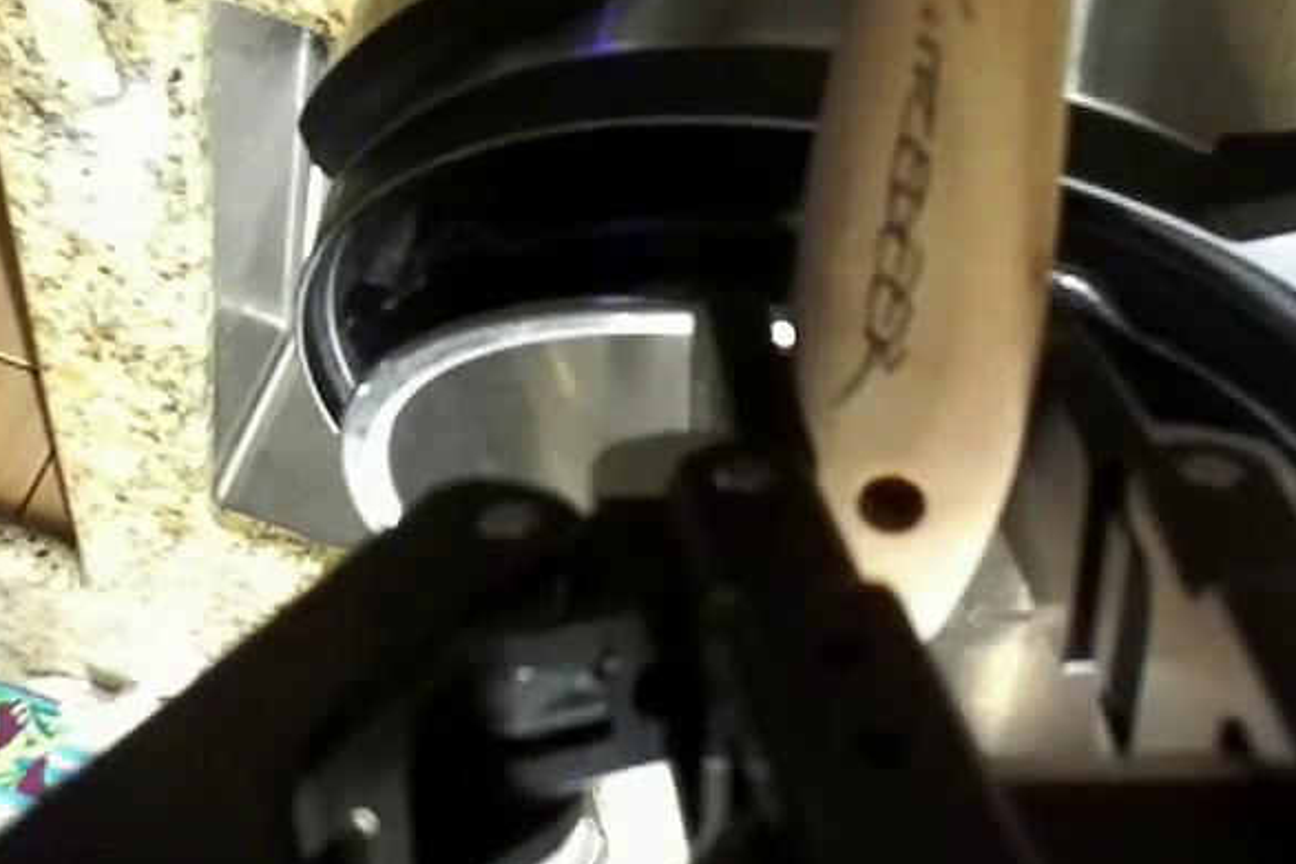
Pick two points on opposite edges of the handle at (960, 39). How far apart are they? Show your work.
True size ≈ 2.1 cm
Edge pixels: (847, 23), (1066, 54)
Apparent size = √((1066 - 847)² + (54 - 23)²) = 221 px
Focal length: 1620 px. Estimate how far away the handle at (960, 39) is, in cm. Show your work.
Depth = focal length × true size / apparent size = 1620 × 2.1 / 221 = 15.4 cm
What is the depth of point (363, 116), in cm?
30.5
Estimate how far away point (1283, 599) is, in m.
0.10
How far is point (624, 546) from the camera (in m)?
0.13
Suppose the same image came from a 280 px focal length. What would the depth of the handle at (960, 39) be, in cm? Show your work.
Depth = focal length × true size / apparent size = 280 × 2.1 / 221 = 2.7 cm
